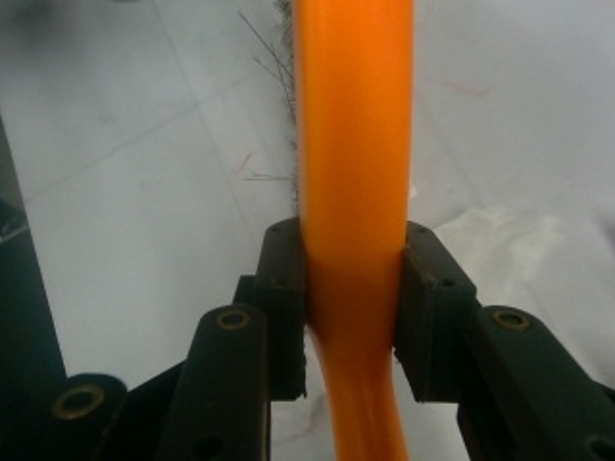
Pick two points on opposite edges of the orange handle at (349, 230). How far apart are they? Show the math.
Actual size ≈ 2.2 cm
Edges: (302, 230), (404, 230)
Size in the image = 404 − 302 = 102 px
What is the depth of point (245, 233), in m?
0.187
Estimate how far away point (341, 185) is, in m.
0.084
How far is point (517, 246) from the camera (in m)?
0.159
